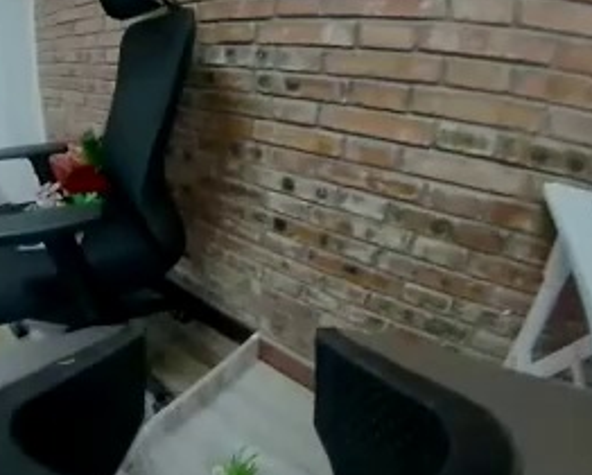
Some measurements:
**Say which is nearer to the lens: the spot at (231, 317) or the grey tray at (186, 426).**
the grey tray at (186, 426)

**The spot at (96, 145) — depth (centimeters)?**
around 102.2 centimeters

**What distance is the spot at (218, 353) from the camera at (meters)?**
around 1.117 meters

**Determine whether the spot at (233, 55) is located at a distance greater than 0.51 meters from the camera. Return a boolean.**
true

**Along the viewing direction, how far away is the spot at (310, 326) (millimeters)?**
around 978 millimeters

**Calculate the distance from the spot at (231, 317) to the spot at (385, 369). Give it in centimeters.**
around 111.7 centimeters

